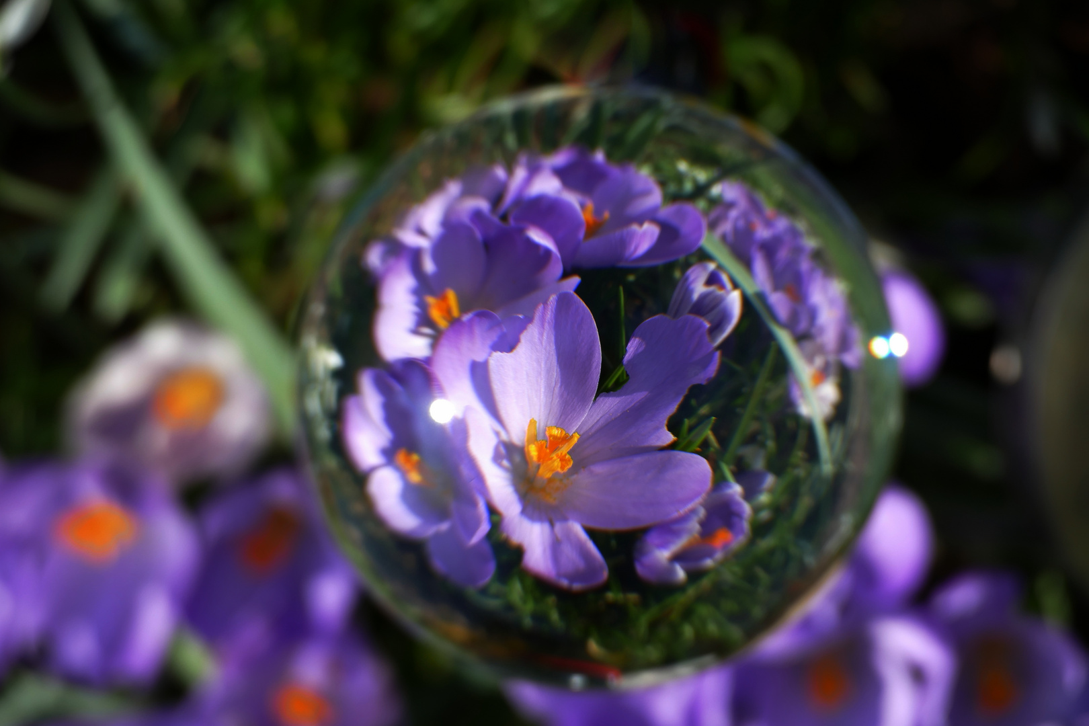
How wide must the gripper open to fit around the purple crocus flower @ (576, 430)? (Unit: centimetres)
5.5
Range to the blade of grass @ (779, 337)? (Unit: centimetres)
24.0
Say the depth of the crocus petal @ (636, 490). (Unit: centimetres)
22.5
